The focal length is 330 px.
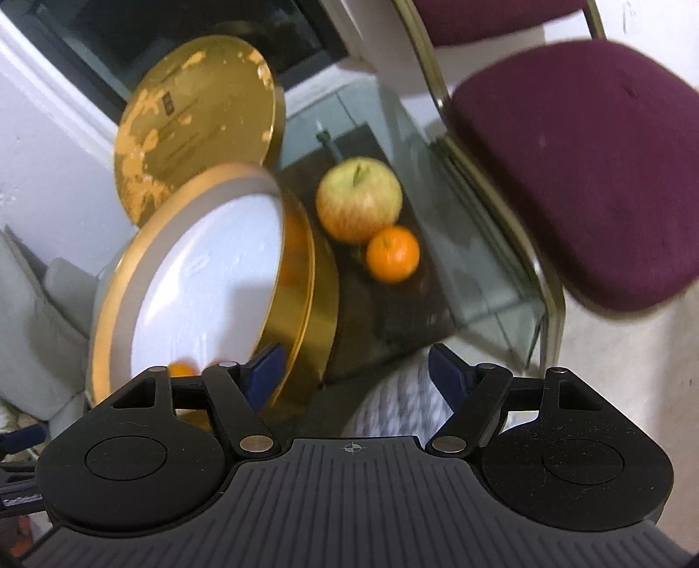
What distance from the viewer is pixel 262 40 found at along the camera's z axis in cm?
50.1

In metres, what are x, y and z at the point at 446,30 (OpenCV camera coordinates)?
(0.128, -0.360, 0.361)

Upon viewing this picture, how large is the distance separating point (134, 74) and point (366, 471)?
76.2cm

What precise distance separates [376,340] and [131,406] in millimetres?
253

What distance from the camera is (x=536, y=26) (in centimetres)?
34.9

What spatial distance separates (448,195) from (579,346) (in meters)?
0.515

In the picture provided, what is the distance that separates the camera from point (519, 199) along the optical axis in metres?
0.311

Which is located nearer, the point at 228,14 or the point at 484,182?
the point at 484,182

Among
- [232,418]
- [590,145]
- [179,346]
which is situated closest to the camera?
[232,418]

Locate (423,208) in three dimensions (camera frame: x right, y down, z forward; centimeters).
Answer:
(7.8, -8.5, 38.0)

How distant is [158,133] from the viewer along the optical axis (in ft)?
1.424

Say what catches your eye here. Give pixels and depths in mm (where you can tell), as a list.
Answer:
- maroon chair (581, 166): 276 mm
- apple (358, 199): 273 mm
- gold lid (192, 118): 421 mm
- round gold box (306, 297): 249 mm
- glass table (481, 271)

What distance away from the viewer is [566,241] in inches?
10.30

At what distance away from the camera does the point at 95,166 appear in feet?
1.518

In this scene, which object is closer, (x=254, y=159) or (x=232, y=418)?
(x=232, y=418)

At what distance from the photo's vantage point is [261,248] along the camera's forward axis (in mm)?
370

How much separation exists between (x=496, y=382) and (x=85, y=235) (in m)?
0.826

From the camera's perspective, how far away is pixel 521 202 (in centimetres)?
30.9
